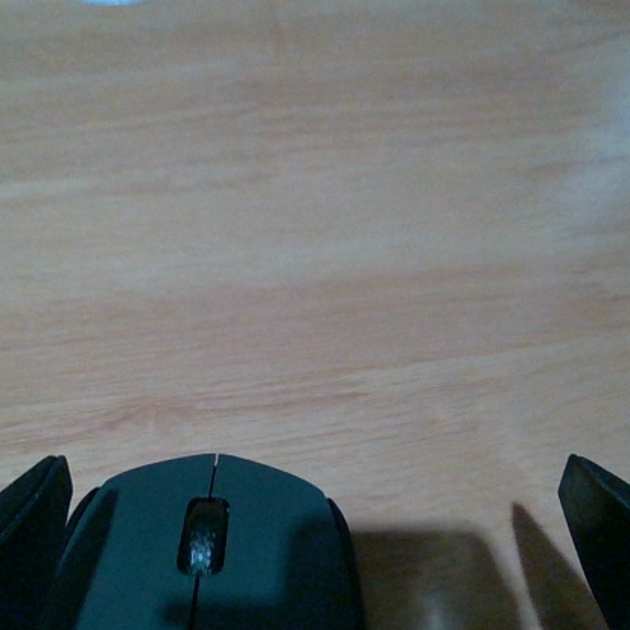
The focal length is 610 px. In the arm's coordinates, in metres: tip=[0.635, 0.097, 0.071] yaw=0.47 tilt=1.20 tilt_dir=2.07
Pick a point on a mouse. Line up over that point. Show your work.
Mouse: pixel (209, 582)
Spot straight below the gripper: (300, 523)
Offset right in the picture ~ -0.017 m
Offset up in the picture ~ -0.013 m
Picture right, in the arm's axes = (cos(yaw), sin(yaw)) = (cos(0.47), sin(0.47)) = (0.892, 0.453)
Picture up, in the arm's axes = (-sin(yaw), cos(yaw)) = (-0.453, 0.892)
Move = offset right * picture right + offset up * picture up = -0.017 * (0.892, 0.453) + (-0.013) * (-0.453, 0.892) = (-0.009, -0.019) m
New position = tip + move = (0.635, 0.097) + (-0.009, -0.019) = (0.626, 0.078) m
Distance to move = sqrt((-0.009)**2 + (-0.019)**2) = 0.021 m
Lined up to begin with (within 0.02 m)? 0.021 >= 0.02, so no
